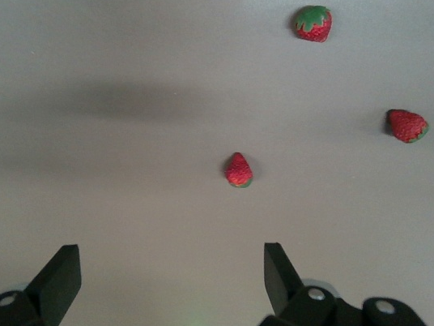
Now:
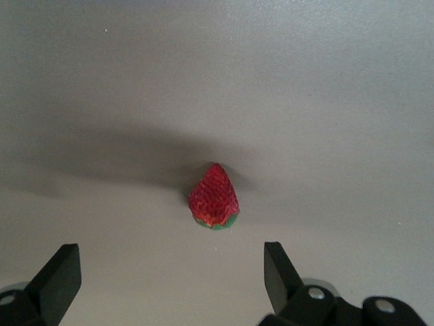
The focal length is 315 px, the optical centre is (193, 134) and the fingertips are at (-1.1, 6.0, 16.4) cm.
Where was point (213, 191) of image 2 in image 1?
[237, 167]
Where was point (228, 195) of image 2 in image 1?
[245, 169]
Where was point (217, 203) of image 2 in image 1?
[239, 173]
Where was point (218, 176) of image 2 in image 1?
[238, 159]
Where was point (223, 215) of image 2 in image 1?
[243, 179]
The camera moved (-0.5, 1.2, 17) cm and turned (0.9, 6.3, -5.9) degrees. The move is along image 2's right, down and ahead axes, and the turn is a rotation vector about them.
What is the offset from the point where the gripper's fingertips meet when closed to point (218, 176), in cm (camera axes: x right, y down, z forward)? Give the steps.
In image 1: (238, 159)
Lens distortion: small, but the parallax is too slight for a reliable depth
Estimated depth ≈ 19.4 cm
Right of the camera = (x - centre x) · depth / focal length = (218 - 193) · 19.4 / 315 = 1.5 cm
Down from the camera = (y - centre y) · depth / focal length = (176 - 134) · 19.4 / 315 = 2.6 cm
From the fingertips = (right, down, depth) - fingertips = (1.5, 2.6, 19.4) - (-1.1, 6.0, 16.4) = (2.6, -3.4, 3.0) cm
Is that point where the fingertips would close? no
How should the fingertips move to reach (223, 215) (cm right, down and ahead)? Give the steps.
In image 1: (243, 179)
Lens distortion: small
Corrected for the turn = (243, 179) rotated by (-0.9, -6.3, 5.9) degrees = (203, 187)
Parallax in y = 187 - 215 = -28 px
Pixels from centre = 187 - 134 = 53 px
Depth = (focal length · move down - pixels from centre · move ahead) / parallax = (315 · 1.2 - 53 · 17) / (-28) = (378 - 901) / (-28) = -523 / (-28) = 18.7 cm
Right of the camera = (x - centre x) · depth / focal length = (223 - 193) · 18.7 / 315 = 1.8 cm
Down from the camera = (y - centre y) · depth / focal length = (215 - 134) · 18.7 / 315 = 4.8 cm
From the fingertips = (right, down, depth) - fingertips = (1.8, 4.8, 18.7) - (-1.1, 6.0, 16.4) = (2.9, -1.2, 2.3) cm
Is that point where the fingertips would close? no
